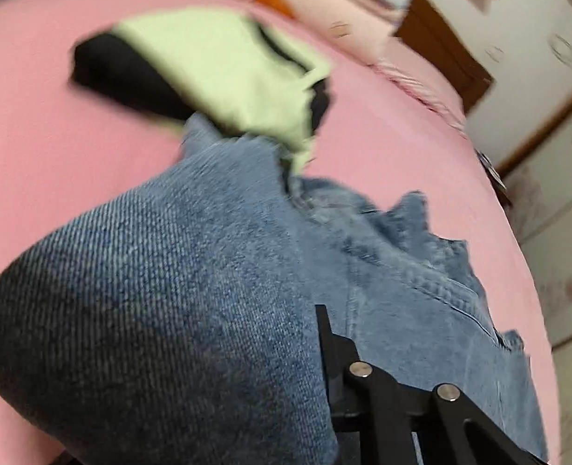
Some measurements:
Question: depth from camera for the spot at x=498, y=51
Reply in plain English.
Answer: Its depth is about 45.0 in.

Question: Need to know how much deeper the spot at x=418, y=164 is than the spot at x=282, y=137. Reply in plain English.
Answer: The spot at x=418, y=164 sits 11.1 in further back.

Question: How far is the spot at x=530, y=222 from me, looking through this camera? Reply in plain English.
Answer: Depth: 51.7 in.

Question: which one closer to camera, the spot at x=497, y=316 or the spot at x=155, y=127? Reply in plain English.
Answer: The spot at x=155, y=127 is in front.

